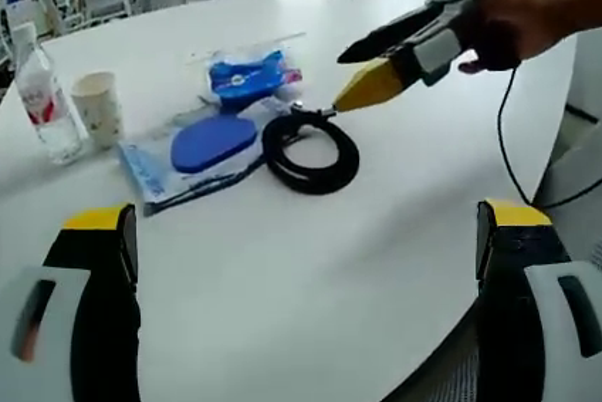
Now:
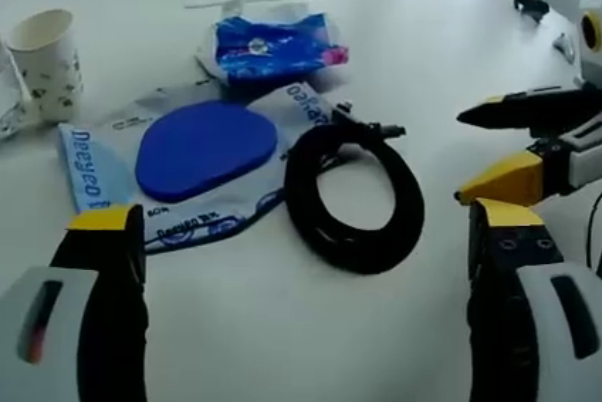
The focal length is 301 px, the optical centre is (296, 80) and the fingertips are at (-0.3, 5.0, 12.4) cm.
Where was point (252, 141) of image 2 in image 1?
[241, 133]
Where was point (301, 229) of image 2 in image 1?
[277, 172]
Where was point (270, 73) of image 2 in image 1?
[249, 92]
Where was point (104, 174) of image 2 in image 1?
[150, 164]
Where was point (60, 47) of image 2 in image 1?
[110, 93]
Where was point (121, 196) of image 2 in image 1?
[163, 174]
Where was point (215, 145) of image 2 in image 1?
[218, 138]
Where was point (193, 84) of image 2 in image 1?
[199, 108]
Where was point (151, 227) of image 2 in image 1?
[184, 185]
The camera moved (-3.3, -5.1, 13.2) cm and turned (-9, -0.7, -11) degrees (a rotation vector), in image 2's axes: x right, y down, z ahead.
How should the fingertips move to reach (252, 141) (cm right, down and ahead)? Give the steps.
Match in image 1: (241, 133)
Lens distortion: small
Without the rotation = (241, 133) rotated by (9, 0.7, 11) degrees = (241, 75)
Parallax in y = 75 − 141 = -66 px
Pixels from centre = 75 − 80 = -5 px
Depth = (focal length × move down − pixels from centre × move ahead) ÷ parallax = (301 × (-5.1) − (-5) × 13.2) ÷ (-66) = (-1535.1 − (-66)) ÷ (-66) = -1469.1 ÷ (-66) = 22.3 cm
Right of the camera ≈ -3.4 cm
Down from the camera ≈ 4.6 cm
From the fingertips = (right, down, depth) − fingertips = (-3.4, 4.6, 22.3) − (-0.3, 5.0, 12.4) = (-3.1, -0.4, 9.9) cm
Between the fingers? no
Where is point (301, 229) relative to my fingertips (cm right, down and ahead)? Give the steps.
Match in image 1: (277, 172)
Lens distortion: too large to triangulate
Depth ≈ 16.9 cm
Right of the camera ≈ 0.3 cm
Down from the camera ≈ 9.2 cm
From the fingertips = (right, down, depth) − fingertips = (0.3, 9.2, 16.9) − (-0.3, 5.0, 12.4) = (0.6, 4.2, 4.5) cm
Between the fingers? no
